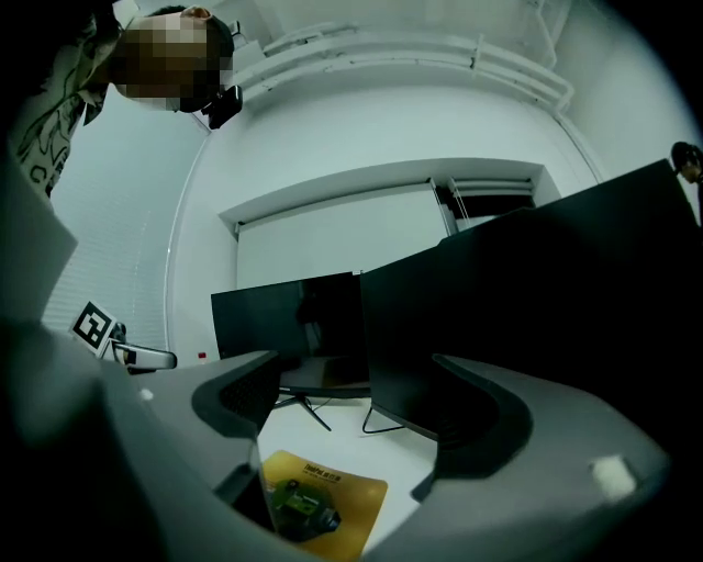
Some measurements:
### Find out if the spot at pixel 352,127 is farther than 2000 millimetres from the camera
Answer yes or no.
no

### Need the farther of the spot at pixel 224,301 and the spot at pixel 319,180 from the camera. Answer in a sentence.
The spot at pixel 319,180 is deeper.

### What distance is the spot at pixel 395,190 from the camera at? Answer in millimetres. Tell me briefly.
Maybe 841 millimetres.

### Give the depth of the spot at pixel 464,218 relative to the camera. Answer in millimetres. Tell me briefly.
About 880 millimetres.

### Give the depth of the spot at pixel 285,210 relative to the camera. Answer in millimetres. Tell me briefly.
948 millimetres or so.

